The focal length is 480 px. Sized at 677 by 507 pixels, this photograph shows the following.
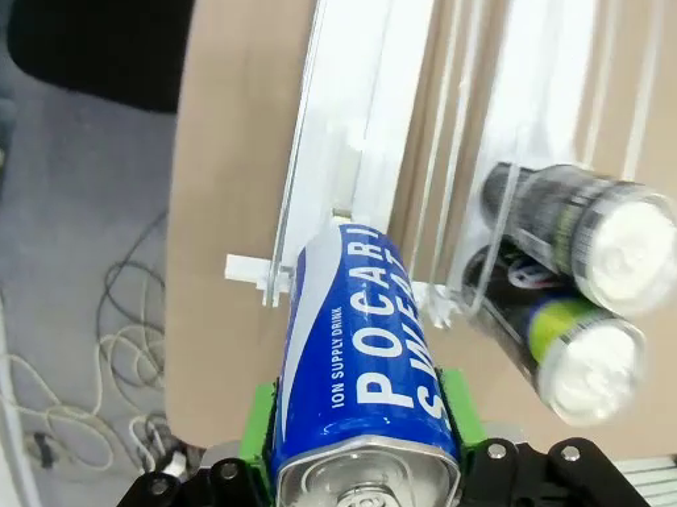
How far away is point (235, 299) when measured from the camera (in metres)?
0.331

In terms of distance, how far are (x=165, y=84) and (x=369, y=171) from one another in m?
0.613

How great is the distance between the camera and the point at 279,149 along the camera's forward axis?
30.2 cm

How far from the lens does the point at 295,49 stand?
28.3 cm

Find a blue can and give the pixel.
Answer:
(358, 337)

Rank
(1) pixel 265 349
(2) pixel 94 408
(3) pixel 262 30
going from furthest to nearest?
(2) pixel 94 408, (1) pixel 265 349, (3) pixel 262 30

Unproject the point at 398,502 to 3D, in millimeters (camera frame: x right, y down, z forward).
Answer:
(15, 63, 109)

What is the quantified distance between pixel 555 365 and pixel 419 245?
0.488ft

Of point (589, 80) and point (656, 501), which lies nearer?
point (589, 80)

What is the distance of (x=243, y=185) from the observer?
30.8 centimetres

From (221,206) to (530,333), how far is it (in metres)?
0.207

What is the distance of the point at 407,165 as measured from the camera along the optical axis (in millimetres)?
308

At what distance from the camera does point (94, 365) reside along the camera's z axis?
1337mm

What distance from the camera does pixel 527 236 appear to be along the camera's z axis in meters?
0.233

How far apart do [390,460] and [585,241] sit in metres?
0.126

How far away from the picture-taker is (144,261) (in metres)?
1.264

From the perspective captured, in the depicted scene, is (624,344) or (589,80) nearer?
(624,344)

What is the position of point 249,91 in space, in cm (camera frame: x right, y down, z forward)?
(-5.7, -10.3, 29.1)
